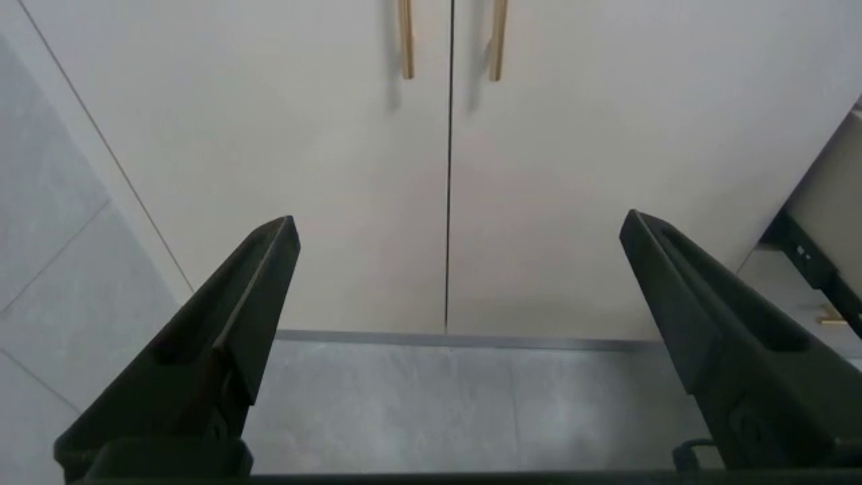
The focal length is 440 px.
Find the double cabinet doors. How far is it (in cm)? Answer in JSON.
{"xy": [579, 175], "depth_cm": 49.3}
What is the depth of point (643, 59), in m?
0.401
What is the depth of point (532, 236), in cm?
55.9
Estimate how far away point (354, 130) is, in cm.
46.1
